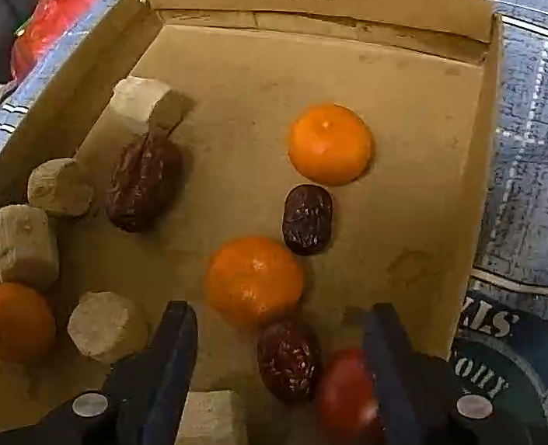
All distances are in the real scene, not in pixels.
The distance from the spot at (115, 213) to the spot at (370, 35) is 14.9 centimeters.
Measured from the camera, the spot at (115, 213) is 19.2 centimeters away.
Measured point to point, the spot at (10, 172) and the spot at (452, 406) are 21.9 centimeters apart.
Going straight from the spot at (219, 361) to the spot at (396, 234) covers 8.3 centimeters.
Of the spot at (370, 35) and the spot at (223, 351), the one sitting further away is the spot at (370, 35).
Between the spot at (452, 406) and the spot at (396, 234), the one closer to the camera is the spot at (452, 406).
